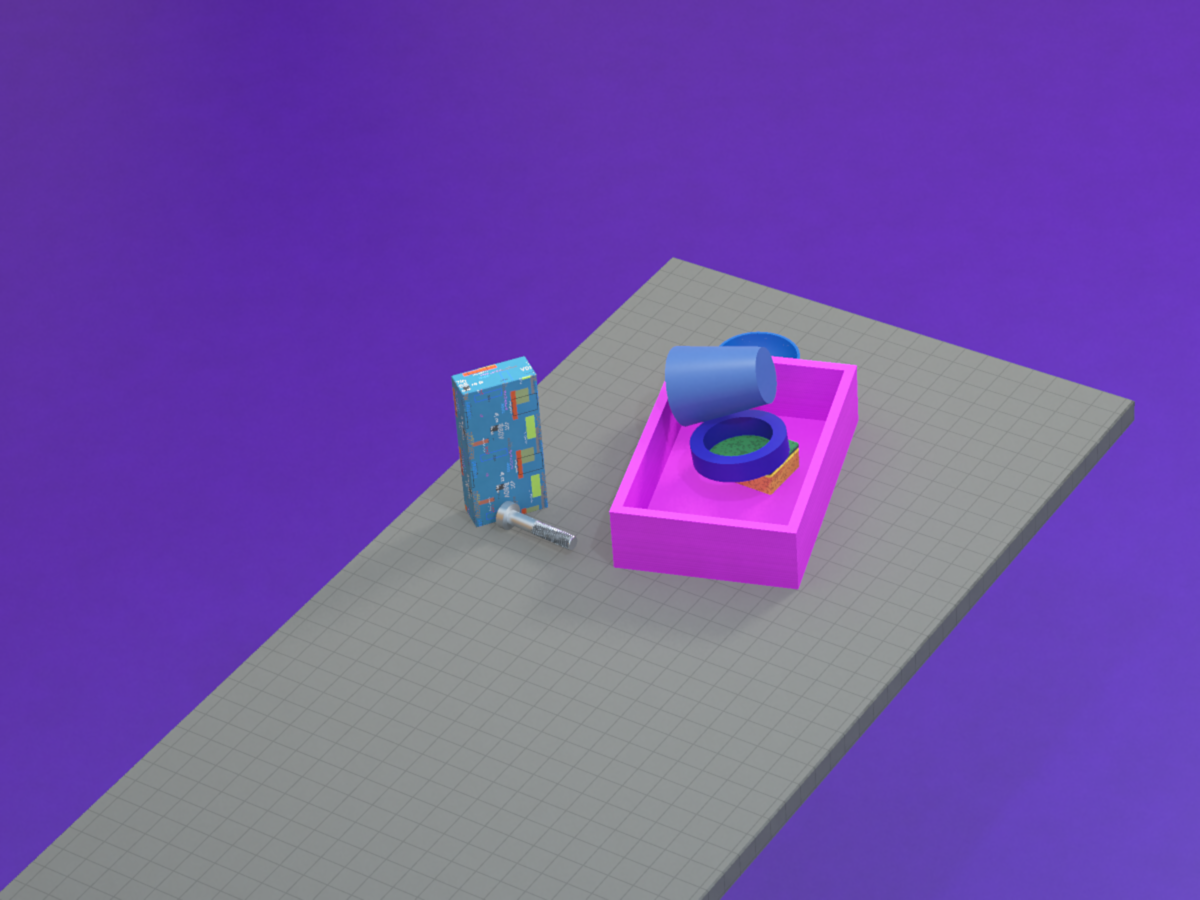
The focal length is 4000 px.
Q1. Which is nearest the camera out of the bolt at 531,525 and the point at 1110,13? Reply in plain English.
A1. Of the bolt at 531,525 and the point at 1110,13, the shallower in depth is the bolt at 531,525.

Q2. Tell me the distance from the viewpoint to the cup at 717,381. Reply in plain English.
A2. The cup at 717,381 has a depth from the camera of 4.26 meters.

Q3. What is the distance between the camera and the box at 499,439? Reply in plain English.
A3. The z-distance from the camera to the box at 499,439 is 4.24 meters.

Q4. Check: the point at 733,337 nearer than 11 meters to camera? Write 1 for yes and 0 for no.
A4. 1

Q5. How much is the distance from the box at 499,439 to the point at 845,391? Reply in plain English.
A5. The Euclidean distance from the box at 499,439 to the point at 845,391 measures 0.39 meters.

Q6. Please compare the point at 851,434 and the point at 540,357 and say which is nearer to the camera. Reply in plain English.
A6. Of the point at 851,434 and the point at 540,357, the lower depth value goes to the point at 851,434.

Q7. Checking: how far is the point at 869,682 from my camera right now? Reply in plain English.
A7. The point at 869,682 appears at a camera distance of 4.05 meters.

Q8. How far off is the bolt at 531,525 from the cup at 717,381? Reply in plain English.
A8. The direct distance between the cup at 717,381 and the bolt at 531,525 works out to 0.25 meters.

